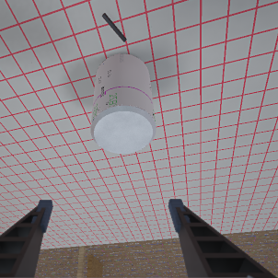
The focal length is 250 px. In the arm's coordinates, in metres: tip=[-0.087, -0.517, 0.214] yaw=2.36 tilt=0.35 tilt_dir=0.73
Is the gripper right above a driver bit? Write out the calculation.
Driver bit: at (114, 28)
Where the gripper would land: (114, 36)
Error right in the picture: about 0.001 m
Error up in the picture: about 0.012 m
Picture right, in the arm's axes = (cos(yaw), sin(yaw)) = (cos(2.36), sin(2.36)) = (-0.710, 0.704)
Picture up, in the arm's axes = (-sin(yaw), cos(yaw)) = (-0.704, -0.710)
Move = error right * picture right + error up * picture up = 0.001 * (-0.710, 0.704) + 0.012 * (-0.704, -0.710) = (-0.009, -0.008) m
New position = tip + move = (-0.087, -0.517) + (-0.009, -0.008) = (-0.096, -0.525) m
Distance to move = sqrt((-0.009)^2 + (-0.008)^2) = 0.012 m
Lined up (within 0.02 m)? 0.012 < 0.02, so yes
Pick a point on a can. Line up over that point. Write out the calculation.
Can: at (122, 105)
Where the gripper would land: (114, 36)
Error right in the picture: about 0.011 m
Error up in the picture: about -0.019 m
Picture right, in the arm's axes = (cos(yaw), sin(yaw)) = (cos(2.36), sin(2.36)) = (-0.710, 0.704)
Picture up, in the arm's axes = (-sin(yaw), cos(yaw)) = (-0.704, -0.710)
Move = error right * picture right + error up * picture up = 0.011 * (-0.710, 0.704) + (-0.019) * (-0.704, -0.710) = (0.006, 0.021) m
New position = tip + move = (-0.087, -0.517) + (0.006, 0.021) = (-0.081, -0.496) m
Distance to move = sqrt(0.006^2 + 0.021^2) = 0.022 m
Lined up before the move (within 0.02 m)? 0.022 >= 0.02, so no
